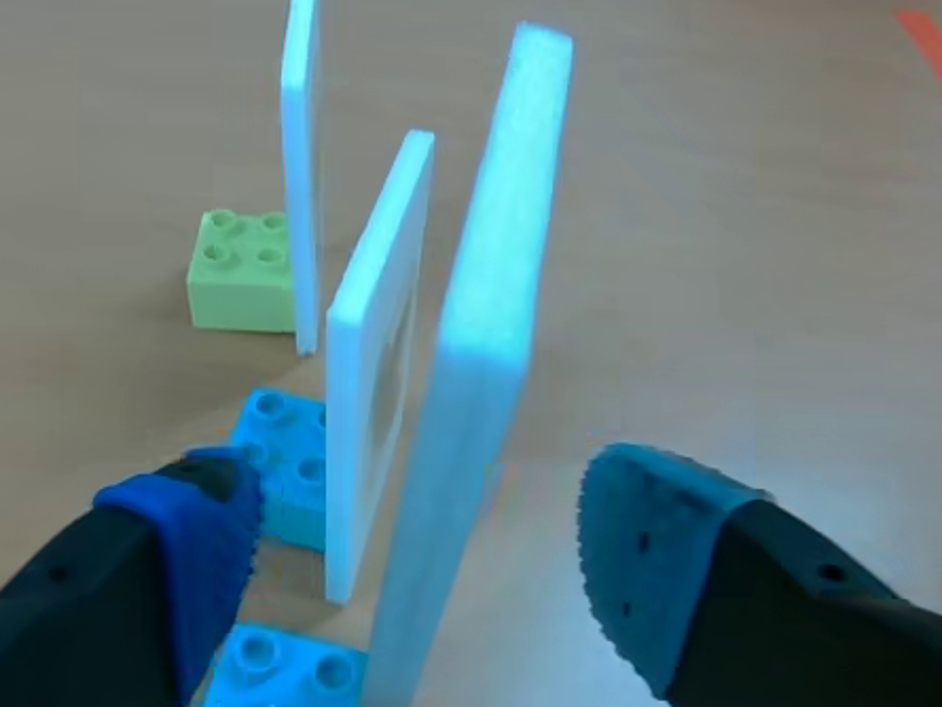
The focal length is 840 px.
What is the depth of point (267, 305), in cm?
24.6
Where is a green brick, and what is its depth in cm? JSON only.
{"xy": [240, 274], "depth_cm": 24.2}
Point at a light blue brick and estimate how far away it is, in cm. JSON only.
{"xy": [276, 701], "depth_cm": 16.3}
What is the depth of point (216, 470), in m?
0.12
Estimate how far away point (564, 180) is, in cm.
31.5
